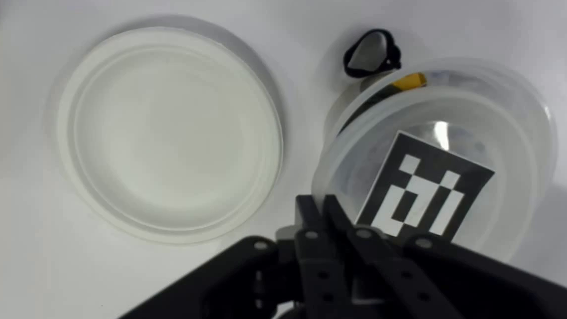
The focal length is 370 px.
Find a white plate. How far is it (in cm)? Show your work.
Pixel: (170, 135)
Edge pixels: (67, 80), (270, 190)
Span in pixels = √((270 - 67)² + (190 - 80)²) = 231 px
Actual span ≈ 14.6 cm
Depth = focal length × actual span / span in pixels = 370 × 14.6 / 231 = 23.4 cm
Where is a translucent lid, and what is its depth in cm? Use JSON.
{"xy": [504, 189], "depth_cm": 17.5}
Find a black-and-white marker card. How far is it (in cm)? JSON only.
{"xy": [421, 186], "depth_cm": 17.6}
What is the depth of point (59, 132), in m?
0.24
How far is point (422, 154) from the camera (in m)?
0.17
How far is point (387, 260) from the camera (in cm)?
10.5
